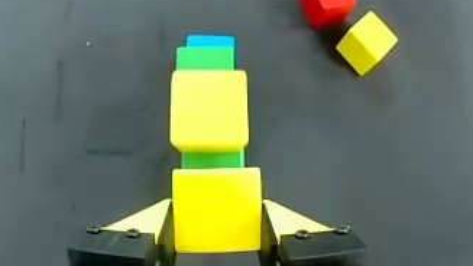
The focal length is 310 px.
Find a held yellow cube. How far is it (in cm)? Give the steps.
Pixel: (216, 206)
Endpoints: (172, 211), (261, 211)
Size in the image = 261 - 172 = 89 px
Real size ~ 3.1 cm
Depth = focal length * real size / size in the image = 310 * 3.1 / 89 = 10.8 cm
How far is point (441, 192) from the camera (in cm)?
19.0
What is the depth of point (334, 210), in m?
0.19
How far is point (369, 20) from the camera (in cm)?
20.1
